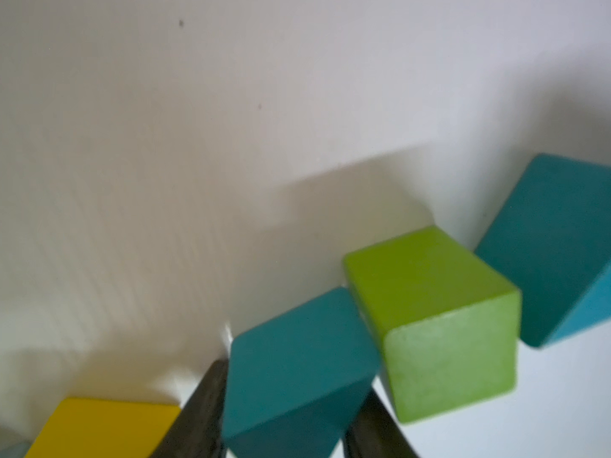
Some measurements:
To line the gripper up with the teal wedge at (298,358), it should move 3 mm right and 24 mm up.
